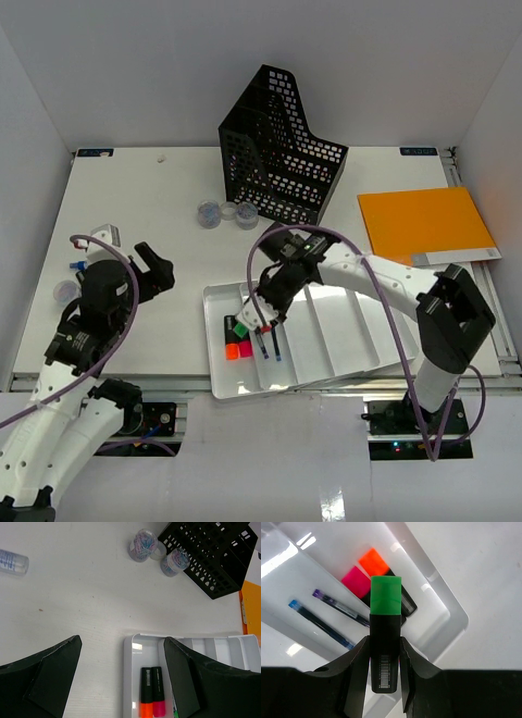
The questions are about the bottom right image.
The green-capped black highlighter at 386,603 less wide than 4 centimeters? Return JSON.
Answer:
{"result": true}
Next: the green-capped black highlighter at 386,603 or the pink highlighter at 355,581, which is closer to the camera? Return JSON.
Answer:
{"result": "green-capped black highlighter"}
